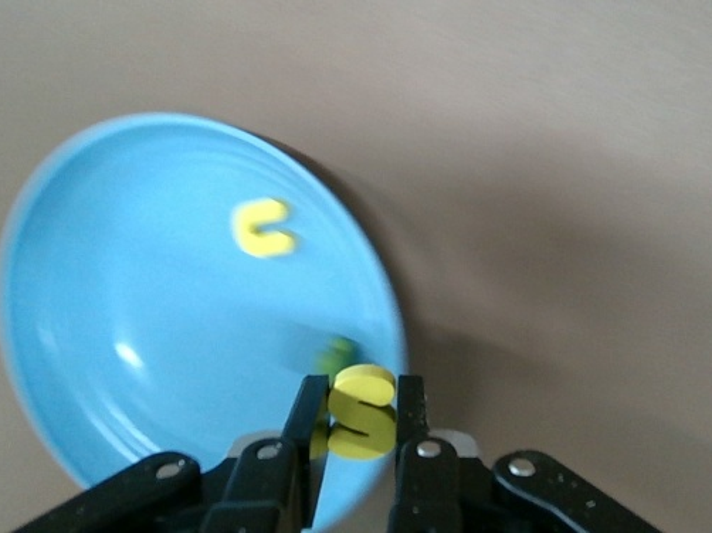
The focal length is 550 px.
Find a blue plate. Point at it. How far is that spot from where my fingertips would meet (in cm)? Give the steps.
Where the fingertips would meet: pixel (361, 406), depth ≈ 16.4 cm
Blue plate: pixel (153, 338), depth ≈ 25.7 cm
Ahead = object depth - fingertip depth = 25.7 - 16.4 = 9.3 cm
Right of the fingertips ≈ -10.3 cm
Down from the fingertips ≈ 0.3 cm
Straight-line distance = √(ahead² + right² + down²) = √(9.3² + (-10.3)² + 0.3²) = 13.9 cm
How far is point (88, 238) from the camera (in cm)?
25.4
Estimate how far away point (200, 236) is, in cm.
24.3
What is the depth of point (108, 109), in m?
0.253
